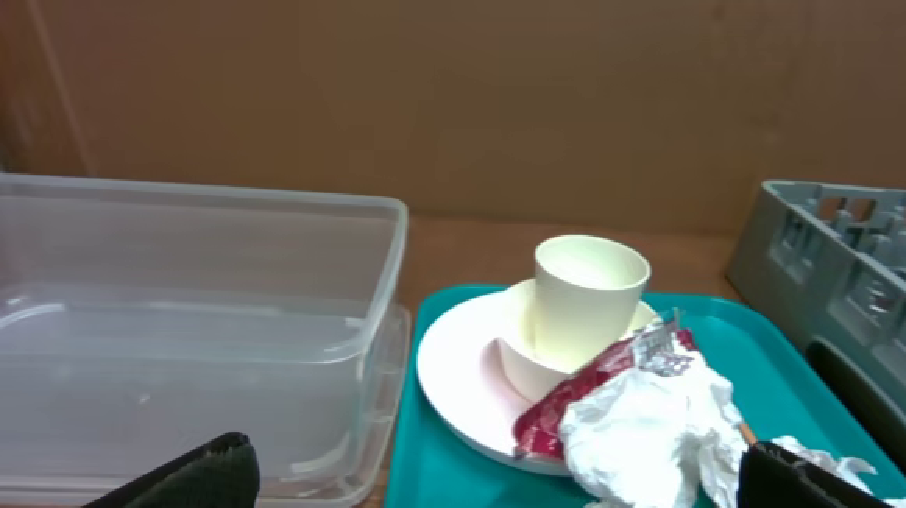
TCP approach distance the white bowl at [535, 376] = 7.3 inches
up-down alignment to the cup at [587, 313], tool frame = down 3.2 inches
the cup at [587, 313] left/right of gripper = right
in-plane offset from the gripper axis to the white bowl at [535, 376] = right 0.9 inches and down 4.7 inches
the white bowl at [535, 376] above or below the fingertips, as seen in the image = above
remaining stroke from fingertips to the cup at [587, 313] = 7.9 inches
